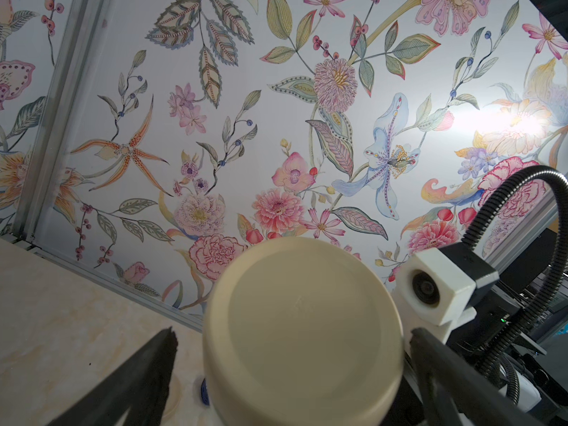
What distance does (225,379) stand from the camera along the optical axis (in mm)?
77

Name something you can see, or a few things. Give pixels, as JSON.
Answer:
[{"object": "round beige lid", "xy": [300, 332]}]

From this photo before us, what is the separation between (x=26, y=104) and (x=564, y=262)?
75.2cm

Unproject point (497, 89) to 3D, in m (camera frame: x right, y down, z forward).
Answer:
(0.457, -0.248, 0.484)

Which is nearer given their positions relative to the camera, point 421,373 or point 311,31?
point 421,373

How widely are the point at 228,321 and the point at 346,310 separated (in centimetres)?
4.7

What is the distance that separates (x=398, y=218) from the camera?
584 mm

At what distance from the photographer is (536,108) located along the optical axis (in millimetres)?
496

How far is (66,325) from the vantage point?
1.529ft

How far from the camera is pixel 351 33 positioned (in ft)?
1.498

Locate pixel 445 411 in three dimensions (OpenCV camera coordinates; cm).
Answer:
(5.4, 6.2, 7.9)

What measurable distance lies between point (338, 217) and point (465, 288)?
463 mm

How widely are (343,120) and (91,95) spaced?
1.722 ft

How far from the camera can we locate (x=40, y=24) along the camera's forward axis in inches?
15.68

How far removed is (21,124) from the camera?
455 mm

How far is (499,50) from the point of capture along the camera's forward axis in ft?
1.508

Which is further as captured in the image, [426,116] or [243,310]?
[426,116]

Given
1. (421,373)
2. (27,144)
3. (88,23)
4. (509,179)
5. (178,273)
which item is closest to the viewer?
(421,373)
